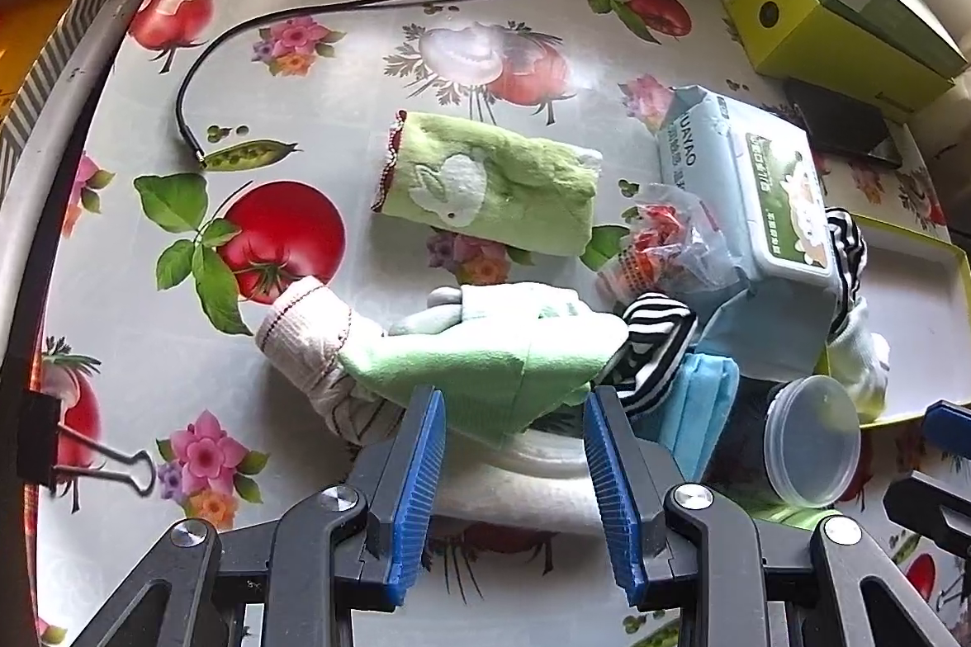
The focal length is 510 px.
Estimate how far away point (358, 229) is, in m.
0.26
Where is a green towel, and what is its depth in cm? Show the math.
Position in the image: (455, 174)
Edges: (390, 157), (593, 209)
Span in pixels = sqrt((593 - 390)^2 + (209 - 157)^2) = 210 px
Real span: about 10.4 cm
Depth = focal length * real span / span in pixels = 510 * 10.4 / 210 = 25.3 cm
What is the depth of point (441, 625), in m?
0.20
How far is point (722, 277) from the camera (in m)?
0.24
